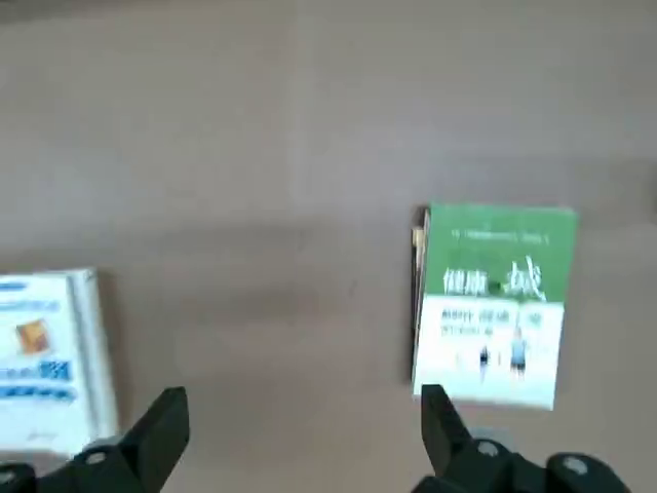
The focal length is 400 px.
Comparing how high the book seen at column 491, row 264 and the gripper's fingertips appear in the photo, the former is higher.
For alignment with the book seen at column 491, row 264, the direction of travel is right.
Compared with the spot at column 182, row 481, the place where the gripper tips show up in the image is higher.
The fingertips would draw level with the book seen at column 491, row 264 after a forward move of 318 millimetres.
